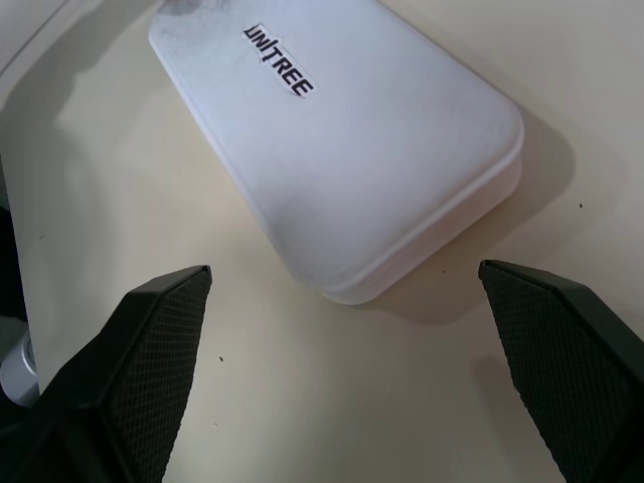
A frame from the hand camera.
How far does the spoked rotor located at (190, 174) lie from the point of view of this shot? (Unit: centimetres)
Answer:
Spoked rotor not found.
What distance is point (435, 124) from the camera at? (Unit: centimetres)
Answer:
11.4
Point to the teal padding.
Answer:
Not in the image.
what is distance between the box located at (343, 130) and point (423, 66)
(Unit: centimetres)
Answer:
3.2
